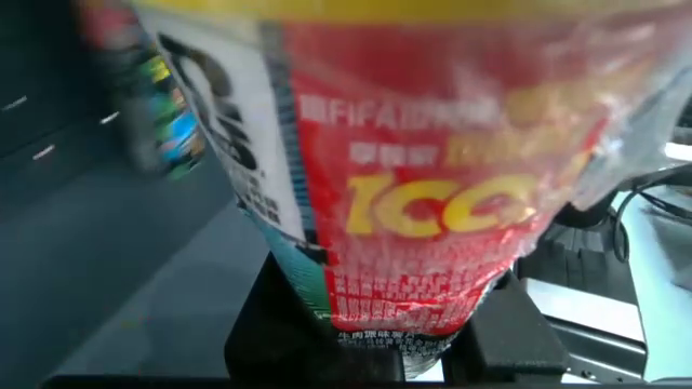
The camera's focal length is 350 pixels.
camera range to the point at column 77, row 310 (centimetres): 25.3
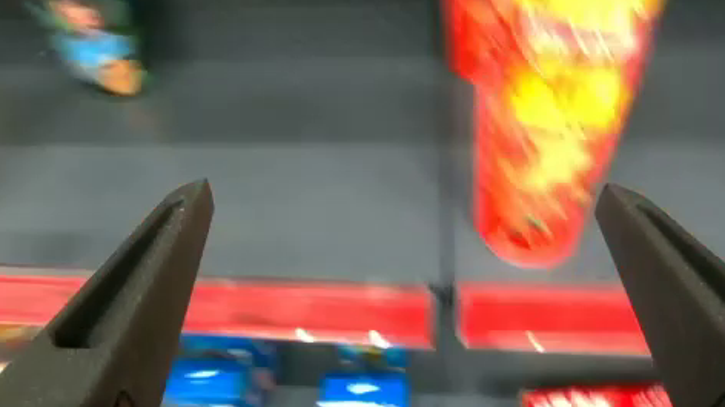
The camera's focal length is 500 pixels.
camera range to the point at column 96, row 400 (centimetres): 6.9
